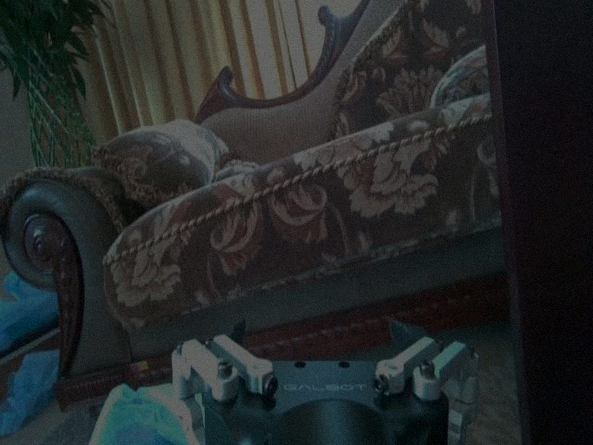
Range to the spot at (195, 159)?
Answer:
Somewhere near 1.012 meters.
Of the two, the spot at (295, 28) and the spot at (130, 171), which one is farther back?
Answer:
My answer is the spot at (295, 28).
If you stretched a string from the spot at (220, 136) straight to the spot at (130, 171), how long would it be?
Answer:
Best guess: 0.786 meters.
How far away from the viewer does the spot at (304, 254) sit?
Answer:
Its depth is about 0.676 meters.
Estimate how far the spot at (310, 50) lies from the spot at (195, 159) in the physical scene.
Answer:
Just about 1.452 meters.
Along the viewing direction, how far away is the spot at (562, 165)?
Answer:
The depth is 0.333 meters.
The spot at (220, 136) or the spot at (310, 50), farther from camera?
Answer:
The spot at (310, 50) is deeper.
